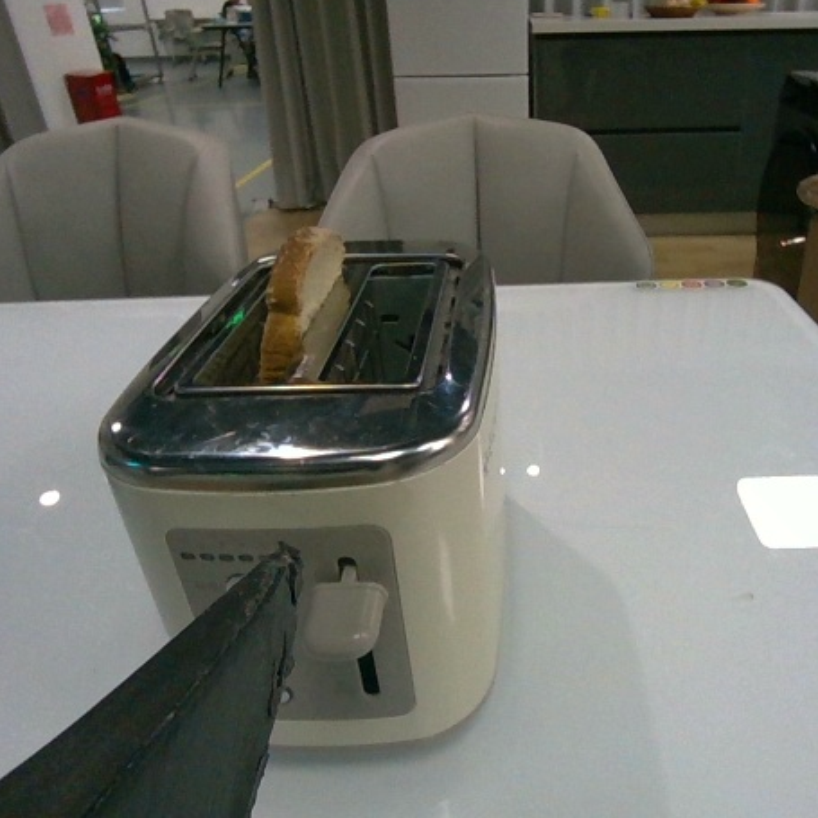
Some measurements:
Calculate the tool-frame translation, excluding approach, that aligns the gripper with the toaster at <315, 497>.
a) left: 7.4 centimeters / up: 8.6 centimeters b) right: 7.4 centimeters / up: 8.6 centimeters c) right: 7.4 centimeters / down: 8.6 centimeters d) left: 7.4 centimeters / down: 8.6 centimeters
d
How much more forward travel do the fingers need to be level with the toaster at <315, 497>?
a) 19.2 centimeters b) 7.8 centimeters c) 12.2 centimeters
c
